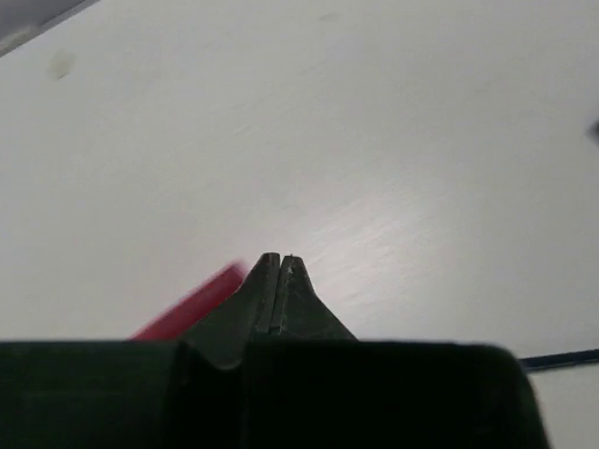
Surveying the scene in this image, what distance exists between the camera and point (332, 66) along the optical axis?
0.409 m

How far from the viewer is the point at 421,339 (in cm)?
32.7

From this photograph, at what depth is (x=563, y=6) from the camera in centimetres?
40.3

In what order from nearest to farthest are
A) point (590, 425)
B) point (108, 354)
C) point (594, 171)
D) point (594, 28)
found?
1. point (108, 354)
2. point (590, 425)
3. point (594, 171)
4. point (594, 28)

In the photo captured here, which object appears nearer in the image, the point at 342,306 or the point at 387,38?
the point at 342,306

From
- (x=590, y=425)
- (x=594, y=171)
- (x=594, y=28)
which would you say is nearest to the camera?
(x=590, y=425)

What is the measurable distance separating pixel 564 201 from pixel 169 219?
315 mm

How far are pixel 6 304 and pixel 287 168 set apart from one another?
256 millimetres

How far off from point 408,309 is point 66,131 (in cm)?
34.2

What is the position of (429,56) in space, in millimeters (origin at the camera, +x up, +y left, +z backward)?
(151, -116, -401)

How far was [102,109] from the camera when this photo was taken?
1.378ft

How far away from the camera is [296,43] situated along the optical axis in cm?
42.1

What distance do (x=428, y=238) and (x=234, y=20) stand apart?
0.281 meters

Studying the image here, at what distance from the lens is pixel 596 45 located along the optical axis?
38.7 centimetres

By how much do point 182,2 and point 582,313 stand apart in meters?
0.450

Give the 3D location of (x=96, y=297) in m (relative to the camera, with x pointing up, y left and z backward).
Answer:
(-0.059, 0.162, -0.363)

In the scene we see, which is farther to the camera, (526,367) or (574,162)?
(574,162)

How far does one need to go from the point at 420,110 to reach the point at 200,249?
0.715 ft

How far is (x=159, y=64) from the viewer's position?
43.0cm

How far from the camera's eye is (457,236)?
0.348 metres

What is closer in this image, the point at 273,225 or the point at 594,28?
the point at 273,225

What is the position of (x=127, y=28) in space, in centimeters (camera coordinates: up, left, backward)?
(19.8, 17.3, -44.9)

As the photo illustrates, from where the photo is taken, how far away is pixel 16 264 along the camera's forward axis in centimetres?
37.9
